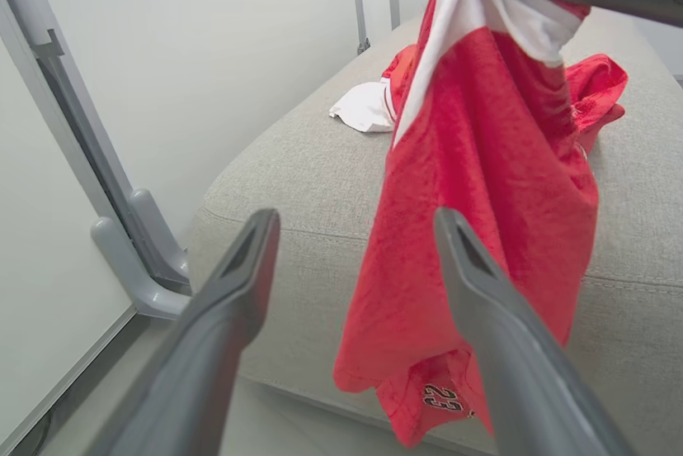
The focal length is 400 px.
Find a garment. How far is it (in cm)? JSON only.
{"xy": [502, 119], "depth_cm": 17.0}
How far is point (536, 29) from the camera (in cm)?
15.7
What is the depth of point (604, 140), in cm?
36.1
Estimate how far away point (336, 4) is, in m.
1.259
